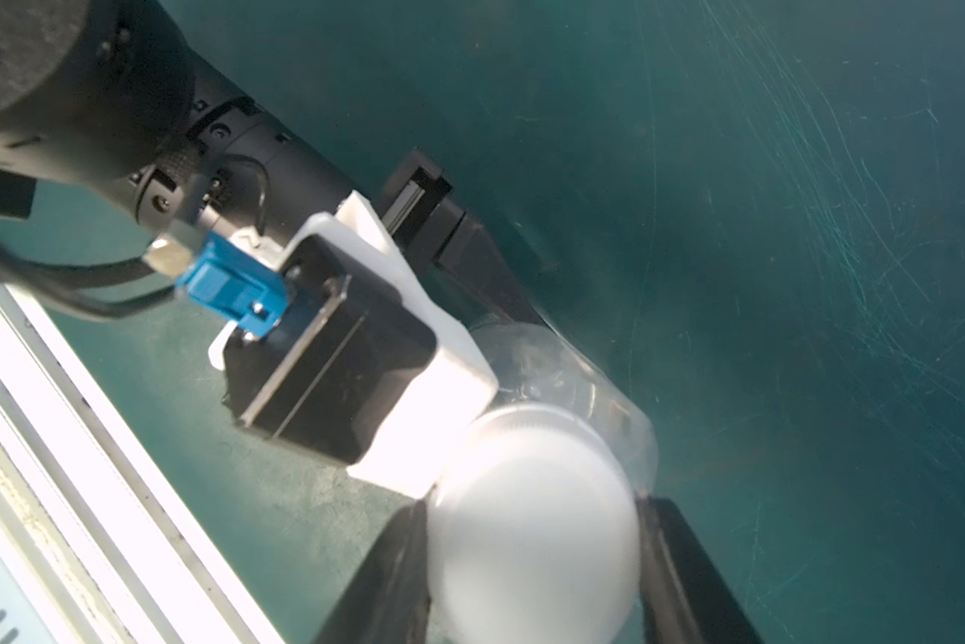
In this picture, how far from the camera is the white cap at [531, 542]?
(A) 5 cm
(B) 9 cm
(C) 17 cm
B

